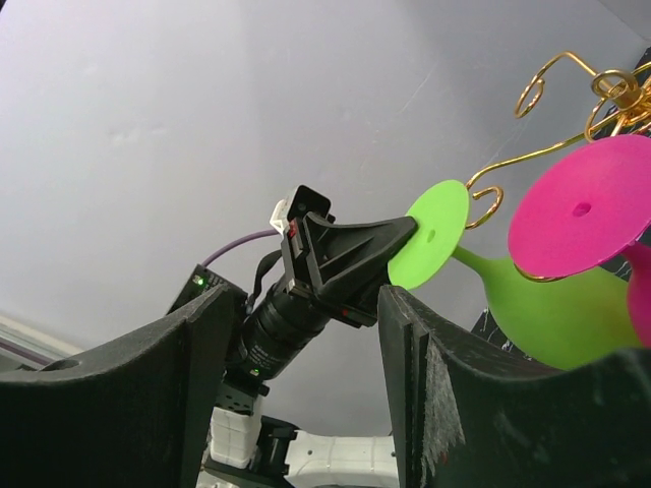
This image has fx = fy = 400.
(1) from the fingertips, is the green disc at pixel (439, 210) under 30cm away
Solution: Yes.
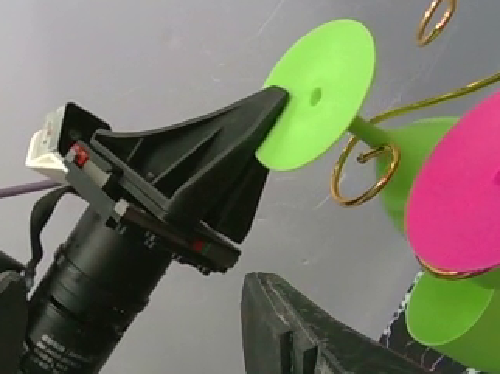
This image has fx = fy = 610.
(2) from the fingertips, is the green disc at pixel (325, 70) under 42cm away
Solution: Yes.
